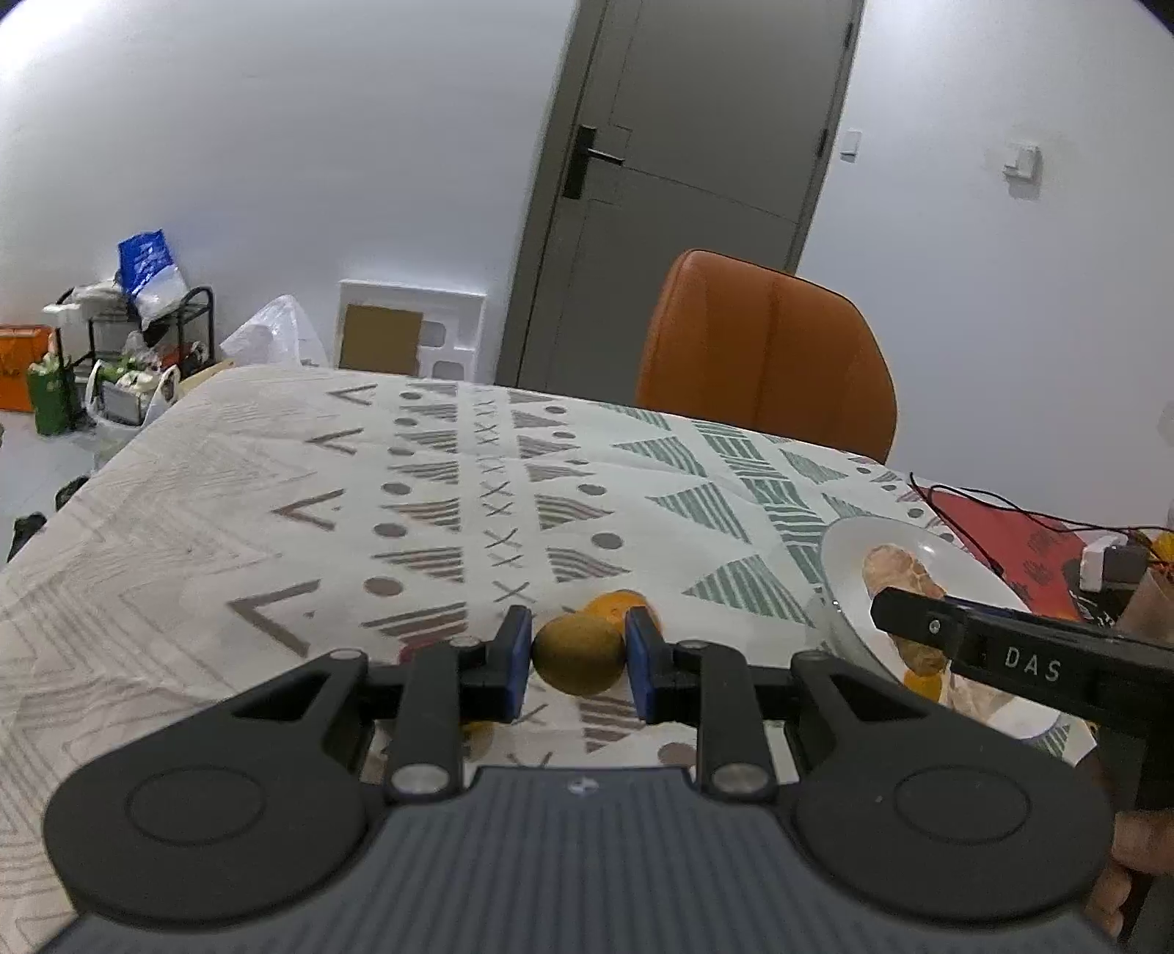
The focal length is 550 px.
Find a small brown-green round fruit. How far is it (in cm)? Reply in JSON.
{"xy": [577, 650], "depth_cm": 13.0}
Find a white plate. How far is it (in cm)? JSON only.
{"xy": [850, 538], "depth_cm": 33.1}
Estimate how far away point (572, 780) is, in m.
0.059
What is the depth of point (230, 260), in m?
1.341
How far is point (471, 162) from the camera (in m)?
1.331
